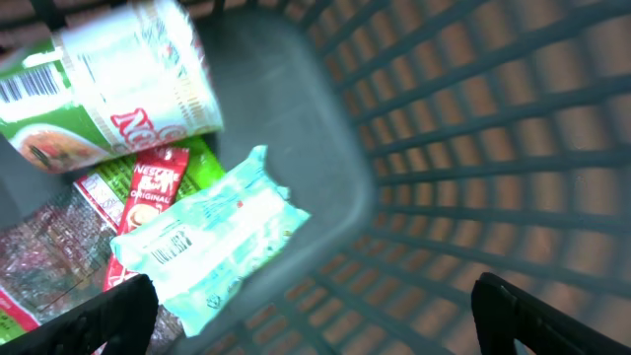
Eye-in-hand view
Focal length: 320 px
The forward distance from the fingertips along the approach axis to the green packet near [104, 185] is 12.3 centimeters.
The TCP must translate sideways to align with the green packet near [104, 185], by 14.5 centimeters left.
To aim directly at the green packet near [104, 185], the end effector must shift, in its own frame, down.
